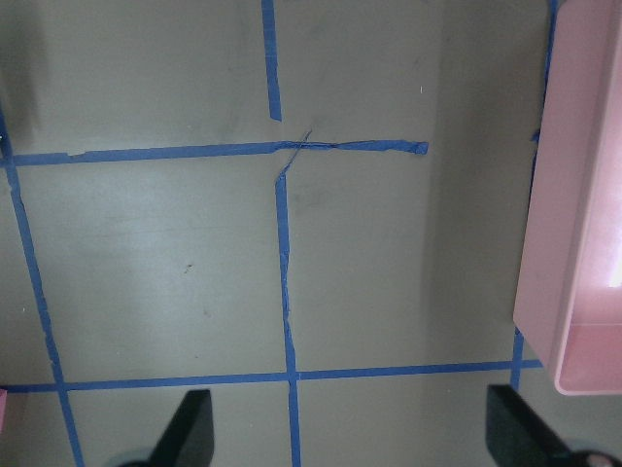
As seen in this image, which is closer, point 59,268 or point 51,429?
point 59,268

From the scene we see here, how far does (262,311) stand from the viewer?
45.3cm

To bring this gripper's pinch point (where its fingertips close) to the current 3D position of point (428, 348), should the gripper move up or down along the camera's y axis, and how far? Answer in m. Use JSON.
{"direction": "down", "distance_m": 0.060}

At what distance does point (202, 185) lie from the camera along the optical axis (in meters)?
0.41

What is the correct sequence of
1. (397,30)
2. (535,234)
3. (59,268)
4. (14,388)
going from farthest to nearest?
(14,388), (59,268), (535,234), (397,30)

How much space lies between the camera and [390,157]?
410 mm

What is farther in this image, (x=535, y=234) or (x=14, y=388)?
(x=14, y=388)

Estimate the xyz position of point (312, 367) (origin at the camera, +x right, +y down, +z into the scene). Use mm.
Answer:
(0, 138, 472)

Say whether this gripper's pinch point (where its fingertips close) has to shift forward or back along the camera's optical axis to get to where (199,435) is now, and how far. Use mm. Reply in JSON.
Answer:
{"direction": "back", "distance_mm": 30}

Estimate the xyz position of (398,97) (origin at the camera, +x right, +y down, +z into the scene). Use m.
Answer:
(0.076, -0.120, 0.395)

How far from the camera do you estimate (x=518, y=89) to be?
1.297 feet

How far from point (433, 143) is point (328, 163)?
97mm

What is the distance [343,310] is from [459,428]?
19.5cm

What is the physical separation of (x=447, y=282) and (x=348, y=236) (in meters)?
0.11

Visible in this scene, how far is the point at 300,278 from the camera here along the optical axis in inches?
17.45

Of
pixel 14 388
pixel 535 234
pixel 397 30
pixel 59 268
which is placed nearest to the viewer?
pixel 397 30

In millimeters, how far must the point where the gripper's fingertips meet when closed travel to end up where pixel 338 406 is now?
350

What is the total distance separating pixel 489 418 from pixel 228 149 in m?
0.32

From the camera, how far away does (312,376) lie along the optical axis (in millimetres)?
475

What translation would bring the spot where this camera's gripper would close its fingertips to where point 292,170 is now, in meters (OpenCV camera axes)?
(-0.031, -0.117, 0.252)

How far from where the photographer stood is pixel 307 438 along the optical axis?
19.61 inches

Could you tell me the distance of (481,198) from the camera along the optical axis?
0.42 metres

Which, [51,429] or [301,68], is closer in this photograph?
[301,68]

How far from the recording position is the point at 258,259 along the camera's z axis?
437 millimetres

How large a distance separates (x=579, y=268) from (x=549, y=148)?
4.37 inches

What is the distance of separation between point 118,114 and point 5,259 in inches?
7.24

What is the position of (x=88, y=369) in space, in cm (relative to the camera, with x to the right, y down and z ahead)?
(-23.3, 14.0, 46.9)
